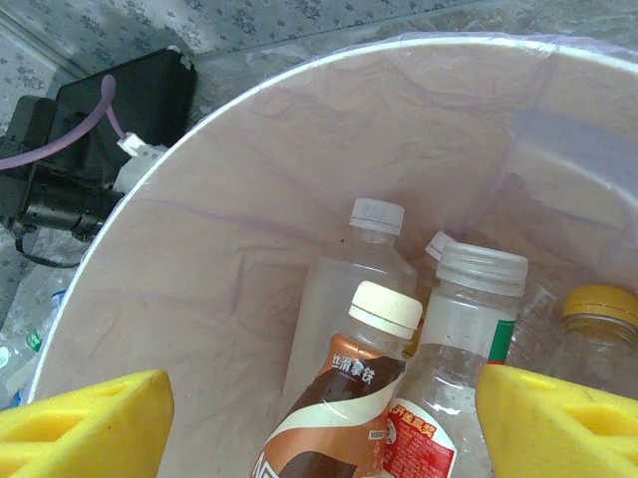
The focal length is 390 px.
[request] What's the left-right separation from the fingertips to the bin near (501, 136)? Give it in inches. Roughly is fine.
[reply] Maybe 3 inches to the right.
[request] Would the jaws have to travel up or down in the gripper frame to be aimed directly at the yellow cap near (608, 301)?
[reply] To aim directly at the yellow cap near (608, 301), the end effector must shift, in its own frame, down.
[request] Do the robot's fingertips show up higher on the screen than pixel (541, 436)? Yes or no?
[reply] Yes.
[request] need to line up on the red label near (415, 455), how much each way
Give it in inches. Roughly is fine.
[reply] The move is 2 inches to the right and 3 inches down.
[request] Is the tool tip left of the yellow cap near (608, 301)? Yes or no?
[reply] Yes.
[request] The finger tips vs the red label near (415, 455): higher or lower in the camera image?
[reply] In the camera image, the finger tips appear higher than the red label near (415, 455).
